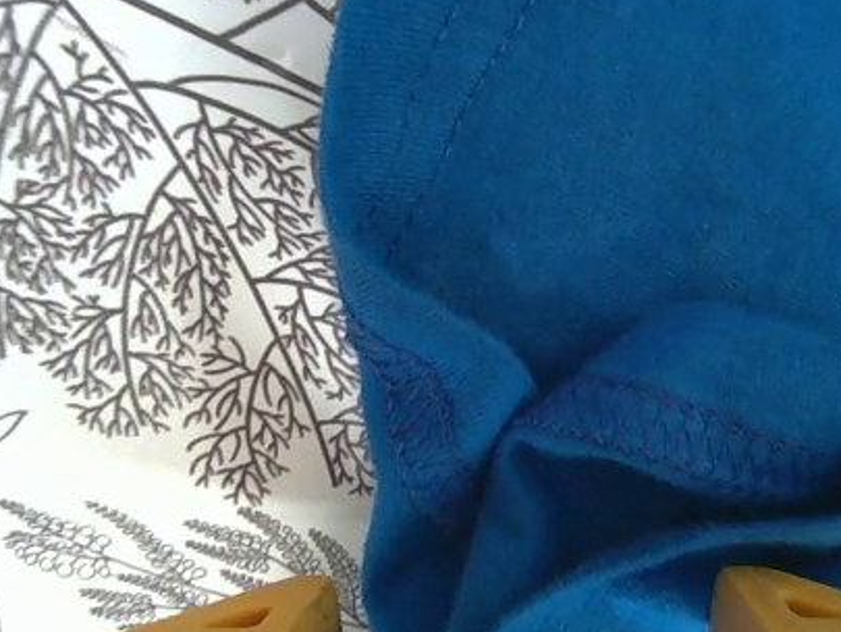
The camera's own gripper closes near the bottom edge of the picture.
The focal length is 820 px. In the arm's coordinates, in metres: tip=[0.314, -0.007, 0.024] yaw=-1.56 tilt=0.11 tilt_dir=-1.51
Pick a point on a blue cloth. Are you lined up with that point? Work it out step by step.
Blue cloth: at (752, 150)
Spot straight below the gripper: (526, 612)
Gap right in the image ~ 0.027 m
Gap up in the image ~ 0.049 m
Image right, in the arm's axes = (cos(yaw), sin(yaw)) = (cos(-1.56), sin(-1.56)) = (0.011, -1.000)
Image up, in the arm's axes = (-sin(yaw), cos(yaw)) = (1.000, 0.011)
Move = gap right * image right + gap up * image up = 0.027 * (0.011, -1.000) + 0.049 * (1.000, 0.011) = (0.049, -0.026) m
Target = tip + move = (0.314, -0.007) + (0.049, -0.026) = (0.363, -0.033) m
Distance to move = sqrt(0.049**2 + (-0.026)**2) = 0.055 m
Lined up (within 0.02 m)? 0.055 >= 0.02, so no
